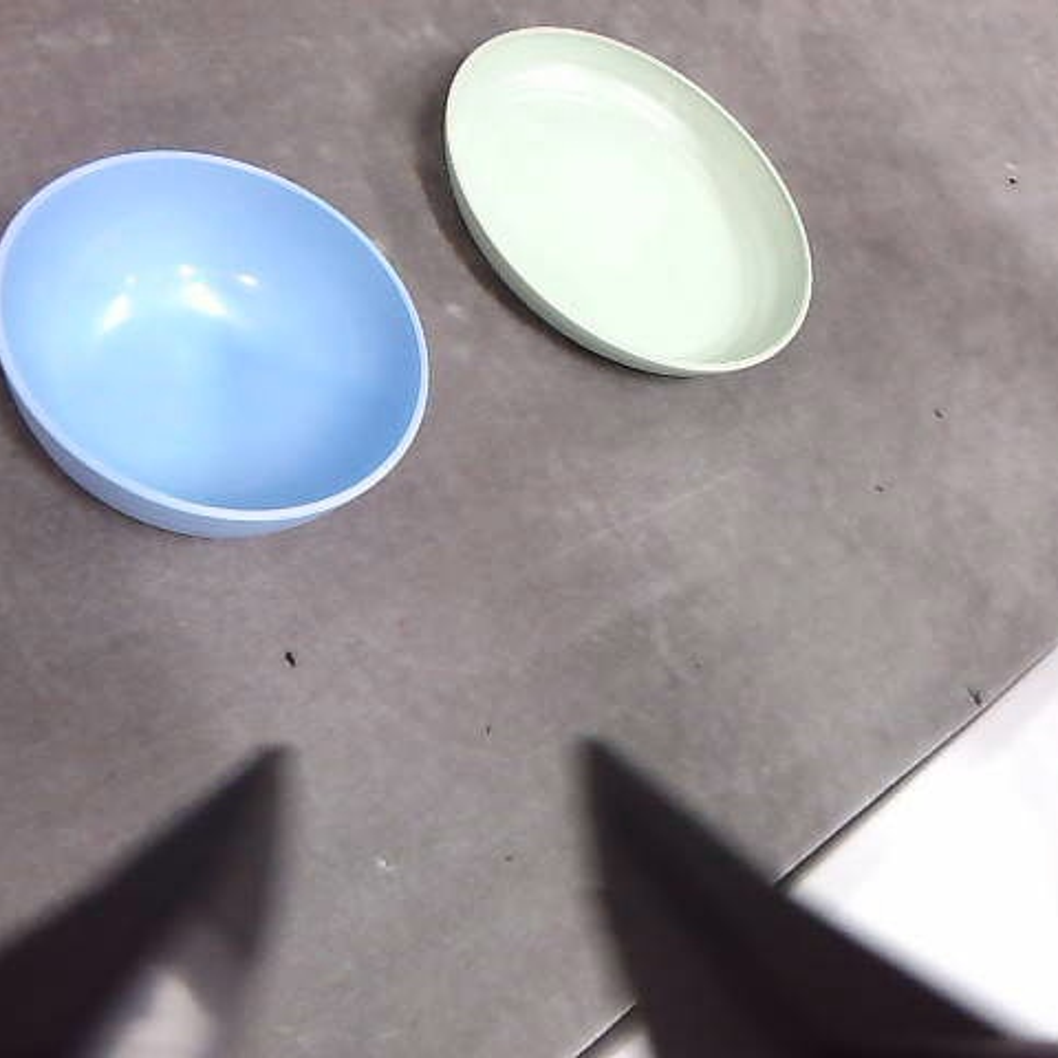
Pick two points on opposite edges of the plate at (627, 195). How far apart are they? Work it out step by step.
Actual size ≈ 20.0 cm
Edge pixels: (471, 52), (775, 356)
Size in the image = √((775 − 471)² + (356 − 52)²) = 430 px
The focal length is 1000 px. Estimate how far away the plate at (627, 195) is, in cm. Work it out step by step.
Depth = focal length × actual size / size in the image = 1000 × 20.0 / 430 = 46.5 cm
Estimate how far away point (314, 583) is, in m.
0.350
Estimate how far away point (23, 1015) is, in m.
0.070
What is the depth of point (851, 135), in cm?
62.5
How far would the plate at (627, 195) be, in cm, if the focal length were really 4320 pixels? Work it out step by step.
Depth = focal length × actual size / size in the image = 4320 × 20.0 / 430 = 200.9 cm
